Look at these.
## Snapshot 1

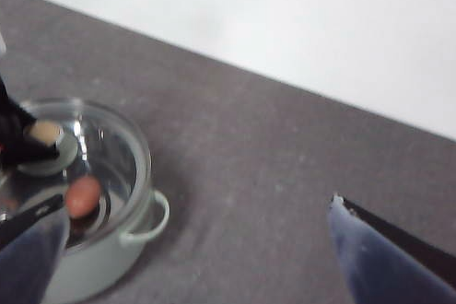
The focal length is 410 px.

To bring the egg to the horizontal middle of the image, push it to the right.
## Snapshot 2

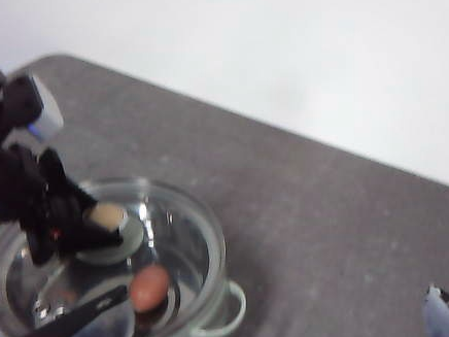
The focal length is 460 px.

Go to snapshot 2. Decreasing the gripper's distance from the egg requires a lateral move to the left.
